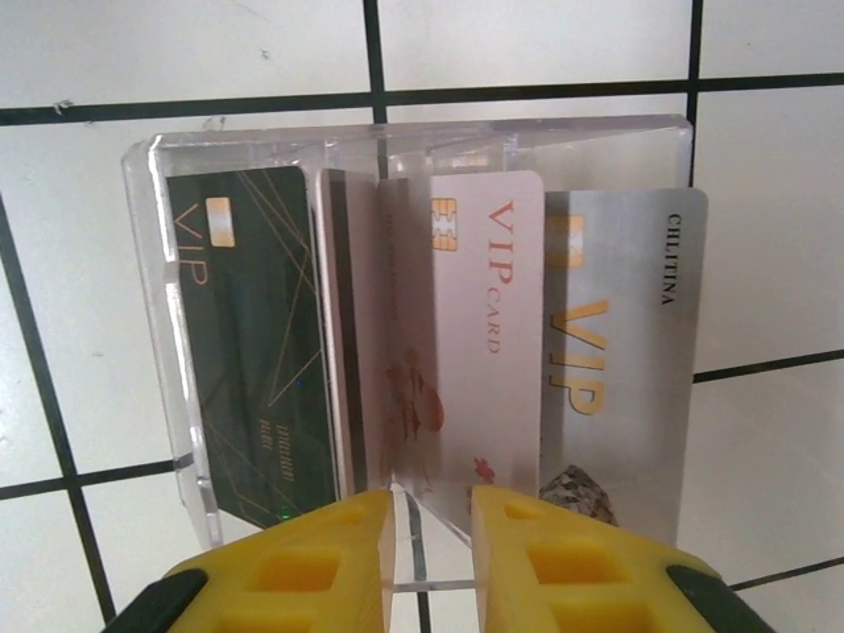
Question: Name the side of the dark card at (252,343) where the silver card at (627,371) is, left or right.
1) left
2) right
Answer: 2) right

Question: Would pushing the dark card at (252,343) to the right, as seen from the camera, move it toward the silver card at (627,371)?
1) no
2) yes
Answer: 2) yes

